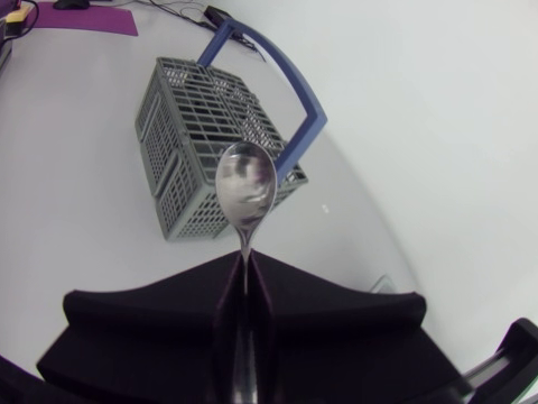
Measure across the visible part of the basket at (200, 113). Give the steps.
True size ~ 17.7 cm
Edges: (145, 167), (262, 111)
Size in the image = sqrt((262 - 145)**2 + (167 - 111)**2) = 130 px
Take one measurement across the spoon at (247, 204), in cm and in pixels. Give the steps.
True size ~ 2.5 cm
Edges: (220, 204), (272, 204)
Size in the image = 272 - 220 = 52 px
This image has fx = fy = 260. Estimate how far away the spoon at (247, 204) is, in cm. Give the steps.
Depth = focal length * true size / size in the image = 260 * 2.5 / 52 = 12.5 cm
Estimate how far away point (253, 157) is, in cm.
12.1
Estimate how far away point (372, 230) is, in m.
0.599
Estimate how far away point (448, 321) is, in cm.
50.4
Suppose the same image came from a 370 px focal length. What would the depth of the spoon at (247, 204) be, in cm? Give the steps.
Depth = focal length * true size / size in the image = 370 * 2.5 / 52 = 17.8 cm
